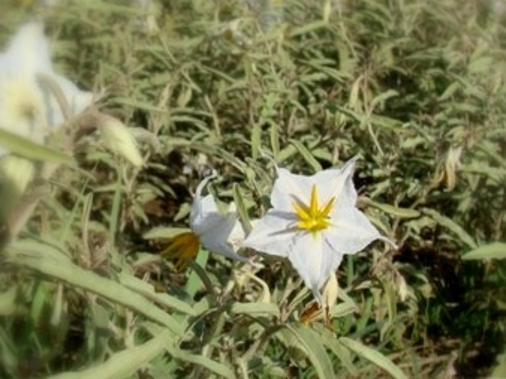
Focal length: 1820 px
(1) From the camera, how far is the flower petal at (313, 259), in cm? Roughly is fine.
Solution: 44 cm or so.
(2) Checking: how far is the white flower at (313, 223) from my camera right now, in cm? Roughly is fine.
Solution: About 44 cm from the camera.
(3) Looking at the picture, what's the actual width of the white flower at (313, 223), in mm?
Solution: Best guess: 27 mm.
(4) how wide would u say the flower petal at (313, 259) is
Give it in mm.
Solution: Approximately 11 mm.
